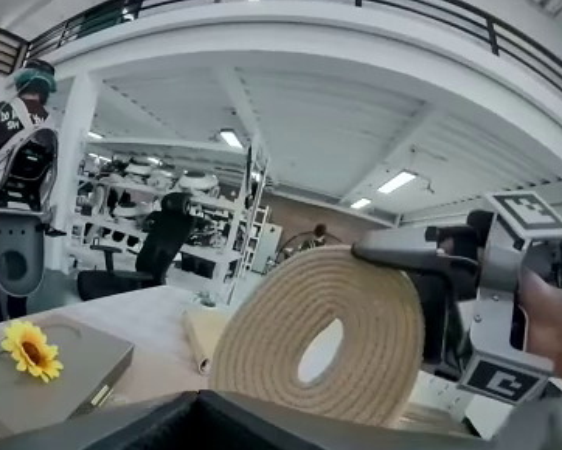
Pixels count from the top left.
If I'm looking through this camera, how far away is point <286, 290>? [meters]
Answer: 0.223
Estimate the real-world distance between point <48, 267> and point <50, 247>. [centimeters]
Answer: 26.5
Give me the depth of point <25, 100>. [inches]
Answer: 26.9
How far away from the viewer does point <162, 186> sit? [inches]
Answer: 69.7
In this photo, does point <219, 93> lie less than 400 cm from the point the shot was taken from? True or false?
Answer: true
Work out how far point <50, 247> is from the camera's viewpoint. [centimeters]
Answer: 178.2
